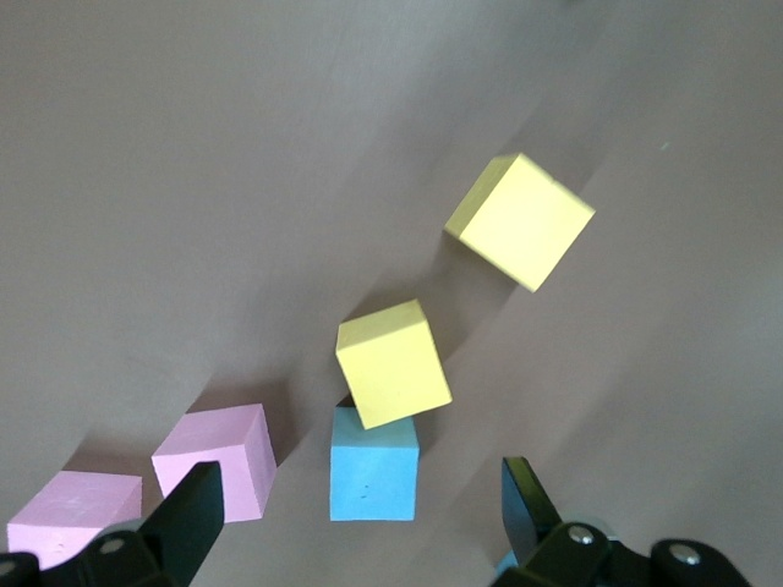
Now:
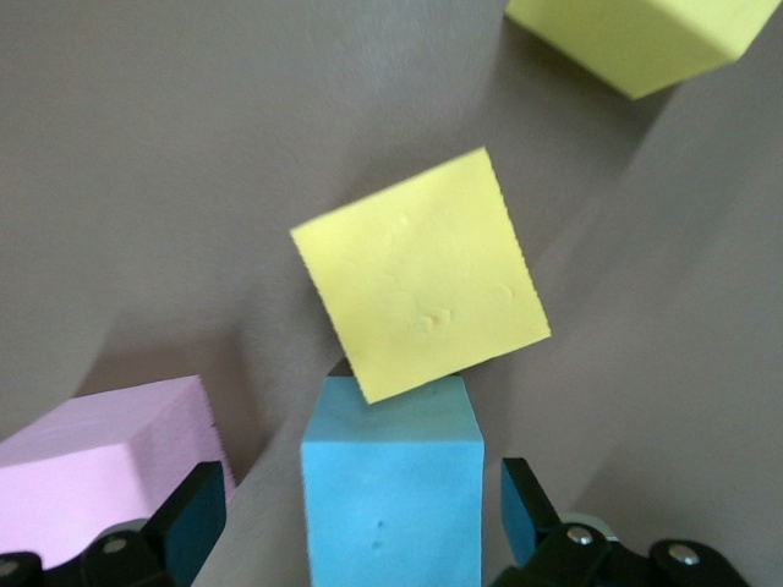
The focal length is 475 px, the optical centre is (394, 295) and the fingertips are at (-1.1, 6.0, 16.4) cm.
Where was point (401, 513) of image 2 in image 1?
[377, 481]
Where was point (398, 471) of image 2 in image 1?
[376, 461]
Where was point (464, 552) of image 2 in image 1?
[405, 501]
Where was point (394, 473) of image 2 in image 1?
[375, 462]
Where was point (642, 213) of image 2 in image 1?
[509, 331]
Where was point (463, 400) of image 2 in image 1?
[410, 426]
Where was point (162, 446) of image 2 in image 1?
[253, 445]
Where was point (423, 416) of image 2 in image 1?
[390, 434]
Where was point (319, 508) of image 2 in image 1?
[337, 478]
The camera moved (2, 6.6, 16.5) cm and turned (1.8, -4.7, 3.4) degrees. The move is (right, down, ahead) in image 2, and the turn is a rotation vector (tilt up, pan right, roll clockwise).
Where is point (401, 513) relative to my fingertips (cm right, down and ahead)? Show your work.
Match in image 1: (377, 481)
Lens distortion: small
Without the rotation = (377, 481) rotated by (-1.8, 4.7, -3.4) degrees = (428, 498)
Shift in x = 428 - 401 = 27 px
Pixels from centre = 428 - 394 = 34 px
Depth = (focal length × move right - pixels from centre × move ahead) / shift = (475 × 2 - 34 × 16.5) / 27 = (950 - 561) / 27 = 389 / 27 = 14.4 cm
Right of the camera = (x - centre x) × depth / focal length = (401 - 394) × 14.4 / 475 = 0.2 cm
Down from the camera = (y - centre y) × depth / focal length = (513 - 295) × 14.4 / 475 = 6.6 cm
From the fingertips = (right, down, depth) - fingertips = (0.2, 6.6, 14.4) - (-1.1, 6.0, 16.4) = (1.3, 0.6, -2.0) cm
If I closed now, would that point be between the fingertips? yes
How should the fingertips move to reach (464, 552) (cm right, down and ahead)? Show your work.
Match in image 1: (405, 501)
Lens distortion: small
Without the rotation = (405, 501) rotated by (-1.8, 4.7, -3.4) degrees = (458, 518)
Shift in y = 518 - 552 = -34 px
Pixels from centre = 518 - 295 = 223 px
Depth = (focal length × move down - pixels from centre × move ahead) / shift = (475 × 6.6 - 223 × 16.5) / (-34) = (3135 - 3679.5) / (-34) = -544.5 / (-34) = 16.0 cm
Right of the camera = (x - centre x) × depth / focal length = (464 - 394) × 16.0 / 475 = 2.4 cm
Down from the camera = (y - centre y) × depth / focal length = (552 - 295) × 16.0 / 475 = 8.7 cm
From the fingertips = (right, down, depth) - fingertips = (2.4, 8.7, 16.0) - (-1.1, 6.0, 16.4) = (3.5, 2.7, -0.4) cm
If I closed now, would that point be between the fingertips? no
